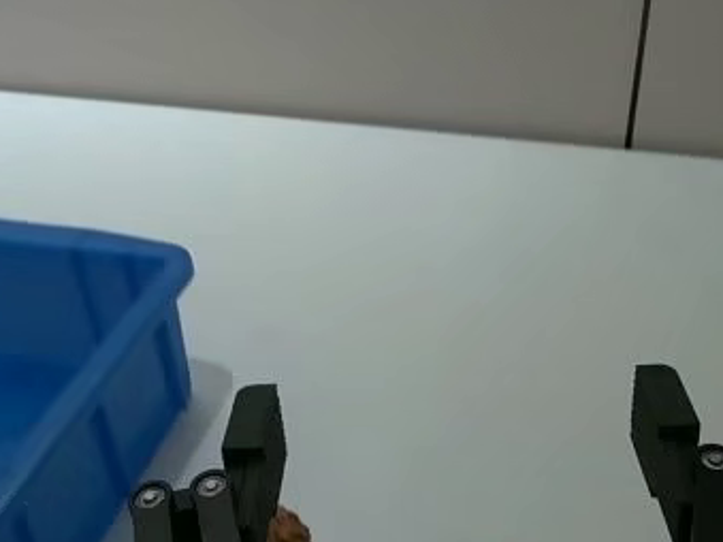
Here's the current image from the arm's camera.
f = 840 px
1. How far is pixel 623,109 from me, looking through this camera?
20.9 inches
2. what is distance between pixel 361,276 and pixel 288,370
3.0 inches
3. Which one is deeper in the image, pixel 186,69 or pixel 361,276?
Pixel 186,69
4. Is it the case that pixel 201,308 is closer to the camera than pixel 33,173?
Yep
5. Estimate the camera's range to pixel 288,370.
15.6 inches
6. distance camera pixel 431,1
20.5 inches
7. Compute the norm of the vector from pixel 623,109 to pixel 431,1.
5.7 inches
